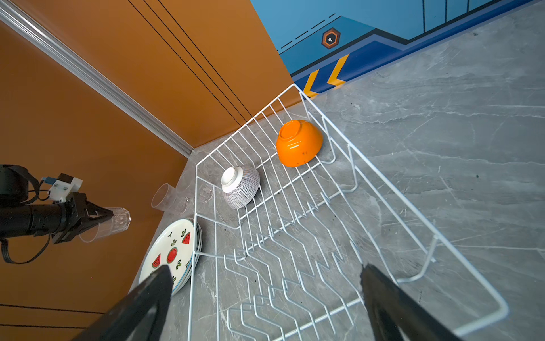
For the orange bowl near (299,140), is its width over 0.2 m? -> no
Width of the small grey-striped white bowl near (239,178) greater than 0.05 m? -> yes
